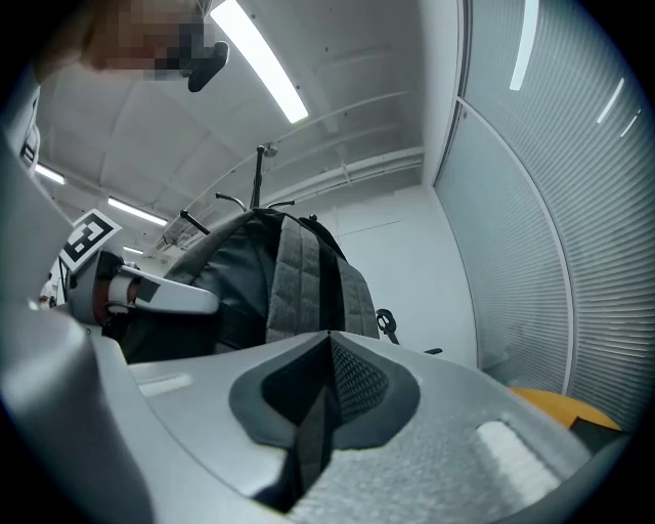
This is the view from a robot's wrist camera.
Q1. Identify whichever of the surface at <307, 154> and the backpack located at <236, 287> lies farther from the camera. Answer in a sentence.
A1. Of the surface at <307, 154> and the backpack located at <236, 287>, the more distant from the viewpoint is the surface at <307, 154>.

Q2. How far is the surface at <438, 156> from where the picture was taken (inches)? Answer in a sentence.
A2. Measured from the camera, the surface at <438, 156> is 44.9 inches away.

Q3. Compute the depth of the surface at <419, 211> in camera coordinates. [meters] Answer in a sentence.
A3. The distance from the camera to the surface at <419, 211> is 1.739 meters.

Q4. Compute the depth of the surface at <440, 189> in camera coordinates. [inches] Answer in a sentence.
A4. The surface at <440, 189> has a depth from the camera of 54.5 inches.

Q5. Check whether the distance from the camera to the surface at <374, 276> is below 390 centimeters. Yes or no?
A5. Yes.

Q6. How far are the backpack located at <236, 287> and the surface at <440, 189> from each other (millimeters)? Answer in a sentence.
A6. The 3D distance between the backpack located at <236, 287> and the surface at <440, 189> comes to 1966 millimeters.

